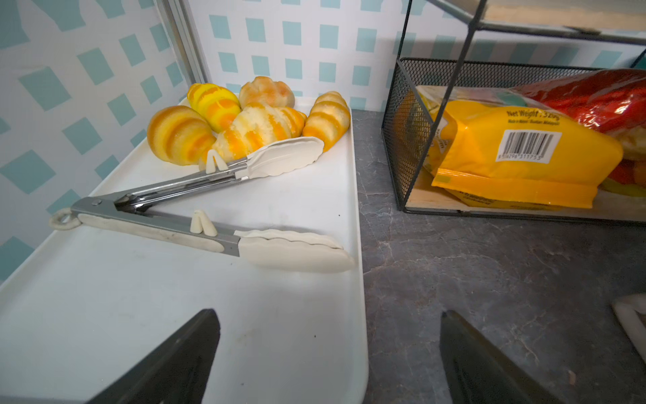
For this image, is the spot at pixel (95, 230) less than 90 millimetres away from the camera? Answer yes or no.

No.

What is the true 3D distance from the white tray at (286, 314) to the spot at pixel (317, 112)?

The vector from the white tray at (286, 314) to the spot at pixel (317, 112) has a length of 236 millimetres.

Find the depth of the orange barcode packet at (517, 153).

The distance between the lens and the orange barcode packet at (517, 153) is 181 millimetres.

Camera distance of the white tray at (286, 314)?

Judging by eye, the white tray at (286, 314) is 171 millimetres from the camera.

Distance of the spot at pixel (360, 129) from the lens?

The scene depth at the spot at pixel (360, 129) is 359 millimetres.

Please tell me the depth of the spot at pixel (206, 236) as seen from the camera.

From the viewpoint of this photo, the spot at pixel (206, 236) is 182 millimetres away.

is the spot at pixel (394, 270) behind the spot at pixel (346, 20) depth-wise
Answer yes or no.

No.

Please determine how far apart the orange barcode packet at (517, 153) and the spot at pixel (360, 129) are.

The Euclidean distance from the orange barcode packet at (517, 153) to the spot at pixel (360, 129) measures 215 millimetres.

